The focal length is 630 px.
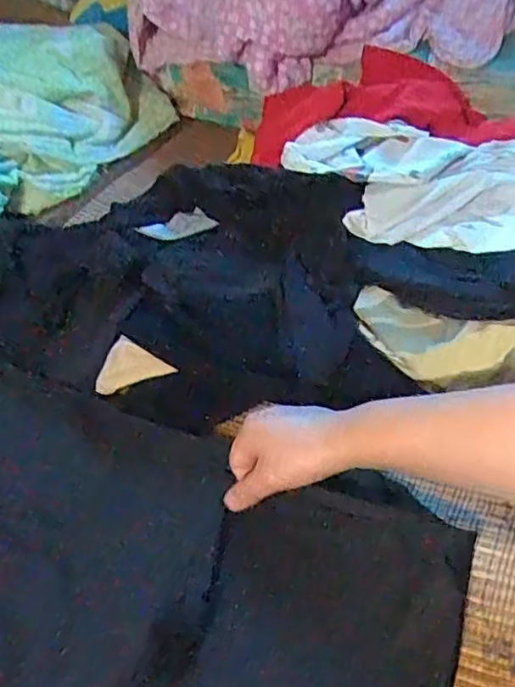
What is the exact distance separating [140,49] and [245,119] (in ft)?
0.637

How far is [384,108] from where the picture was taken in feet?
2.242

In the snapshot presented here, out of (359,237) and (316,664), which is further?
(359,237)

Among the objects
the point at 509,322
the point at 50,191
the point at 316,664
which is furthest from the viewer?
the point at 50,191

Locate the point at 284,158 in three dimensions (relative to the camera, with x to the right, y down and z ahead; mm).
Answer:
(30, -183, 637)

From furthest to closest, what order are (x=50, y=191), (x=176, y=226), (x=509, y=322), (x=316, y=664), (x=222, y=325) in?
(x=50, y=191), (x=176, y=226), (x=222, y=325), (x=509, y=322), (x=316, y=664)

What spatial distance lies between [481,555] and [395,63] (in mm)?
621

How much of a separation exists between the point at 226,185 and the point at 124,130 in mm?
288

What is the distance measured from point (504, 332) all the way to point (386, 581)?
0.204 meters

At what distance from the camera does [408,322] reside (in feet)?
1.708

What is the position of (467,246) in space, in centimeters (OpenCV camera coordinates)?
(19.1, -8.8, 55.5)

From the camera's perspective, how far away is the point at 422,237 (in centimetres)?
57.4

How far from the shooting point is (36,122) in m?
0.827

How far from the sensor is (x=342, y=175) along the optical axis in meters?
0.609

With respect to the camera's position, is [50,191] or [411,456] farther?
[50,191]

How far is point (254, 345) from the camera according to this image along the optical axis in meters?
0.568

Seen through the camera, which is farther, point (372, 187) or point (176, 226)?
point (176, 226)

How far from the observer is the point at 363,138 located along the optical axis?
0.650 meters

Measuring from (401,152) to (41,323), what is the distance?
0.392 metres

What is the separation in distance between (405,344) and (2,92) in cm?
60.6

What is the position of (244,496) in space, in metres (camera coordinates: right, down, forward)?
(-0.008, 0.114, 0.464)

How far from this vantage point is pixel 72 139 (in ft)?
2.774

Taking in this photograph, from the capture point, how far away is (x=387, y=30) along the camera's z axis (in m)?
0.814
